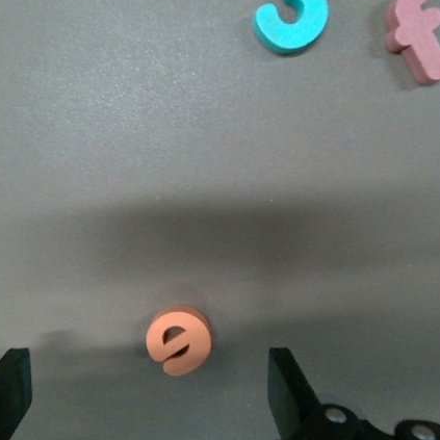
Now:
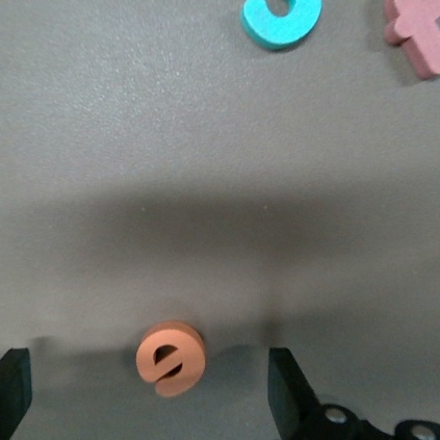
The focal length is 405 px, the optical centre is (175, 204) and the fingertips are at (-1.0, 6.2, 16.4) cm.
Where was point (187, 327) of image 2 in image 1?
[195, 311]
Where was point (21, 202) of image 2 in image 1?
[43, 190]
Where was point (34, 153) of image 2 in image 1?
[58, 144]
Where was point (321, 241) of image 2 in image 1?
[324, 239]
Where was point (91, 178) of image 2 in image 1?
[109, 169]
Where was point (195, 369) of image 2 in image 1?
[201, 350]
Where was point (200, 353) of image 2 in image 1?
[206, 335]
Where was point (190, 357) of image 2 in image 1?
[197, 338]
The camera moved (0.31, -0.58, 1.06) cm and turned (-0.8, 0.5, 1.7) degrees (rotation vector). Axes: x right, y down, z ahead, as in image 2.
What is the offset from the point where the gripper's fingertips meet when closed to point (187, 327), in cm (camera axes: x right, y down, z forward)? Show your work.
Match in image 1: (195, 311)
Lens distortion: small
With the camera's turn undone = (195, 311) rotated by (0.8, -0.5, -1.7) degrees = (194, 304)
Disparity in y = 304 - 327 = -23 px
Pixels from centre = 304 - 204 = 100 px
Depth = (focal length * move down - pixels from centre * move ahead) / disparity = (405 * (-0.58) - 100 * 1.06) / (-23) = (-234.9 - 106) / (-23) = -340.9 / (-23) = 14.8 cm
Right of the camera = (x - centre x) * depth / focal length = (187 - 175) * 14.8 / 405 = 0.4 cm
Down from the camera = (y - centre y) * depth / focal length = (327 - 204) * 14.8 / 405 = 4.5 cm
From the fingertips = (right, down, depth) - fingertips = (0.4, 4.5, 14.8) - (-1.0, 6.2, 16.4) = (1.4, -1.7, -1.6) cm
If I closed now, would that point be between the fingertips? maybe
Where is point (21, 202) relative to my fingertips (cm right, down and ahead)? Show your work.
Match in image 1: (43, 190)
Lens distortion: small
With the camera's turn undone = (43, 190) rotated by (0.8, -0.5, -1.7) degrees = (39, 188)
Disparity in x = 39 - 21 = 18 px
Pixels from centre = 39 - 175 = -136 px
Depth = (focal length * move right - pixels from centre * move ahead) / disparity = (405 * 0.31 - (-136) * 1.06) / 18 = (125.55 - (-144.16)) / 18 = 269.71 / 18 = 15.0 cm
Right of the camera = (x - centre x) * depth / focal length = (21 - 175) * 15.0 / 405 = -5.7 cm
Down from the camera = (y - centre y) * depth / focal length = (202 - 204) * 15.0 / 405 = -0.1 cm
From the fingertips = (right, down, depth) - fingertips = (-5.7, -0.1, 15.0) - (-1.0, 6.2, 16.4) = (-4.7, -6.3, -1.4) cm
If I closed now, would that point be between the fingertips? no
